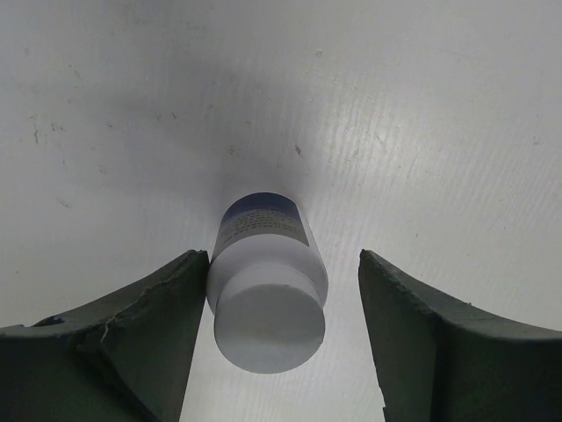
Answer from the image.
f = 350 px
The point at column 92, row 143 closer than 30 cm to the lens? Return a boolean.
Answer: true
Between the point at column 92, row 143 and the point at column 453, row 47, how far is it, in centimeters? Round it.
Answer: about 19 cm
What's the camera's distance to the point at column 306, row 177, in centimeters? Round it.
Answer: about 19 cm
Compare the depth of the point at column 82, row 314 and the point at column 518, row 71. Which is farther?
Answer: the point at column 518, row 71
what depth is the point at column 162, row 318 at
Give it in centimeters. Round it.
Answer: about 9 cm
